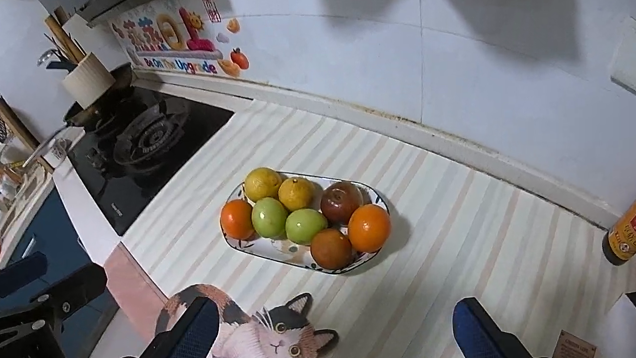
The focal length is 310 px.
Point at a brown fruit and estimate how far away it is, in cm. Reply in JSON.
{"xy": [332, 253], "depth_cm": 40.2}
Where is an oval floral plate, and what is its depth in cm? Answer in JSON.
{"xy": [280, 250], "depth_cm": 46.7}
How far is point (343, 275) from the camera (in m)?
0.441
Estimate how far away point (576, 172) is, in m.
0.374
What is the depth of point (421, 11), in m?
0.340
